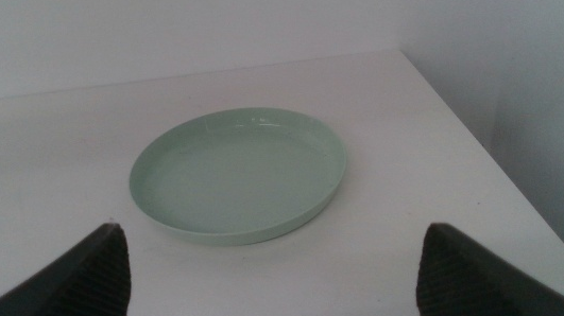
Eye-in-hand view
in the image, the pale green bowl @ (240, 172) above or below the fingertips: Above.
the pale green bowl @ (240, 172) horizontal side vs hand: Left.
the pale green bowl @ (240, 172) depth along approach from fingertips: 29.2 centimetres.
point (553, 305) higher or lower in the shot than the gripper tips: Lower.
